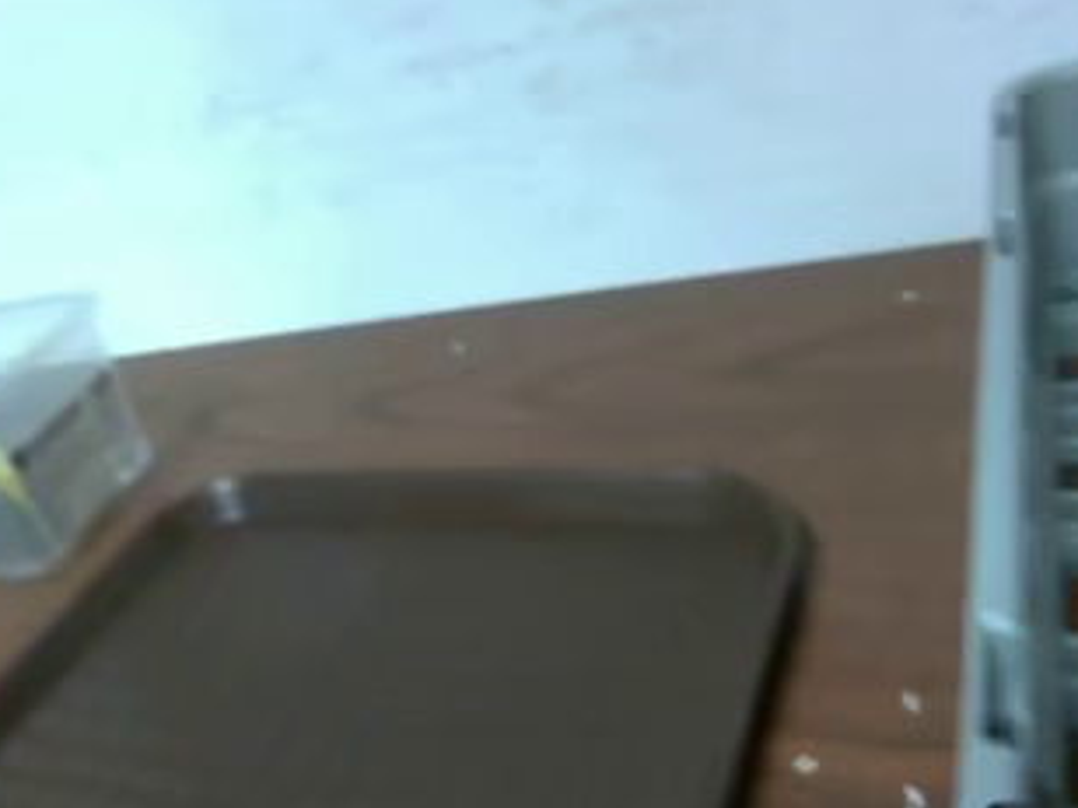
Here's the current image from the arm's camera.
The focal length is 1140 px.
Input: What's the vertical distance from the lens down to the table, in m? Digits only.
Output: 0.262
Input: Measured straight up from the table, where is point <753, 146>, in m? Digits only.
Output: 0.064
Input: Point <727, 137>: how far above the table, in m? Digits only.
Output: 0.071
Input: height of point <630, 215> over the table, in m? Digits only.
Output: 0.039
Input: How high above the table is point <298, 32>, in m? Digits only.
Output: 0.171
